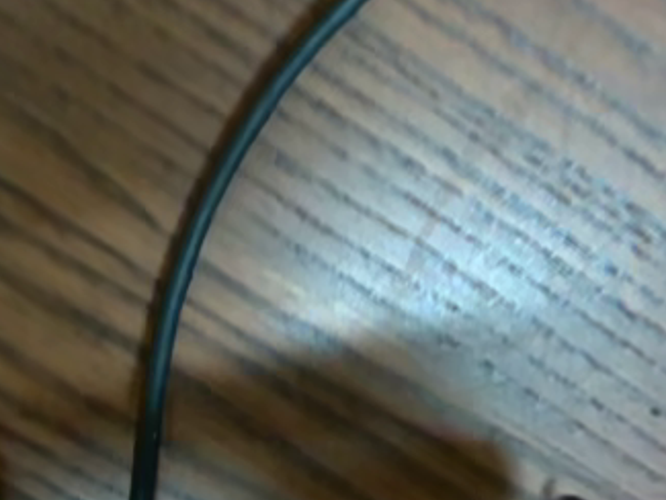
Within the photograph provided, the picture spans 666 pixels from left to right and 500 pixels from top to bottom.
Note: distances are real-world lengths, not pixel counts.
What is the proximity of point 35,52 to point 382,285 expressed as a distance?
0.189 feet

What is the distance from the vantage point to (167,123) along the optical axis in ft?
0.30

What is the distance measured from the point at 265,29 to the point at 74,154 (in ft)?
0.10

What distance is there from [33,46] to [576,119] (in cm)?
7.7

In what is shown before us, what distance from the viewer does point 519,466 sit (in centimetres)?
10.5

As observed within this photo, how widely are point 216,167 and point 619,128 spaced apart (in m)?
0.06

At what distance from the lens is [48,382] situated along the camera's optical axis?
9.2 cm

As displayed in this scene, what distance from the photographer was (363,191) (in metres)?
0.10

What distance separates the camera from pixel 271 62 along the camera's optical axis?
0.09 meters

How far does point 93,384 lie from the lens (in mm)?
93

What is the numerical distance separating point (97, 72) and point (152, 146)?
12 mm

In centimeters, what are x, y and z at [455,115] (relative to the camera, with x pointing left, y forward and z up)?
(-1.7, 9.8, 1.9)

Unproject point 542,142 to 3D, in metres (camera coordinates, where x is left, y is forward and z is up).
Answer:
(-0.030, 0.100, 0.015)

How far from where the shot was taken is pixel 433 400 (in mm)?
101

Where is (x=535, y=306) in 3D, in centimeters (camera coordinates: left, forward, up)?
(-3.0, 10.2, -0.9)

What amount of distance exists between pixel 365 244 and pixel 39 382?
5.1 centimetres

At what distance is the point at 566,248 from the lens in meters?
0.10

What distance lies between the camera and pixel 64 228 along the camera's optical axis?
0.296ft
